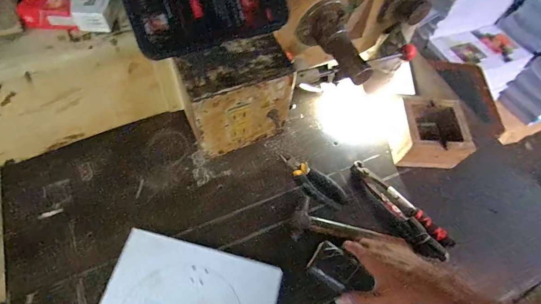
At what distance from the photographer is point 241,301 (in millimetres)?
486

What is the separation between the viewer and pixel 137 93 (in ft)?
1.32

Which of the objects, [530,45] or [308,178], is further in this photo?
[530,45]

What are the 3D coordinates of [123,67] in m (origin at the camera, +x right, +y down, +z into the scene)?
(-0.173, -0.099, 0.351)

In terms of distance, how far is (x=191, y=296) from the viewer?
48.3 cm

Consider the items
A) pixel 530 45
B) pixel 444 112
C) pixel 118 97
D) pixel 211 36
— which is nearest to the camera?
pixel 211 36

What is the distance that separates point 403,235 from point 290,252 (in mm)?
199

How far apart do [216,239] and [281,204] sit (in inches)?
5.61

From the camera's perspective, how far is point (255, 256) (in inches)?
22.96

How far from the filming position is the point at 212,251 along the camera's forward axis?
0.52 m

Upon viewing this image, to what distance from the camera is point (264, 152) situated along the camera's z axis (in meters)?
0.64

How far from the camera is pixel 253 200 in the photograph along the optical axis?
0.60m

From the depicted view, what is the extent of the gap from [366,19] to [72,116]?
443 mm

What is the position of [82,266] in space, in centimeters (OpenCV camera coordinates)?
(-31.9, 19.5, 50.8)

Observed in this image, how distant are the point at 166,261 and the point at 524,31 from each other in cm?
206.7

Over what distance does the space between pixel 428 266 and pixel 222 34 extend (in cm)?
39.9

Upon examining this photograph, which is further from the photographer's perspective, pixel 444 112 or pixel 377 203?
pixel 444 112

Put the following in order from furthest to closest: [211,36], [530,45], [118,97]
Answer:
[530,45] > [118,97] > [211,36]

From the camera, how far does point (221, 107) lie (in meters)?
0.34

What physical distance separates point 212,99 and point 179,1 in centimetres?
11.3

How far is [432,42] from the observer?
160.4cm

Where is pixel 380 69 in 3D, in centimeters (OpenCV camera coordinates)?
(21.3, -16.2, 61.2)

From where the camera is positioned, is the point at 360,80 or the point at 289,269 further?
the point at 289,269
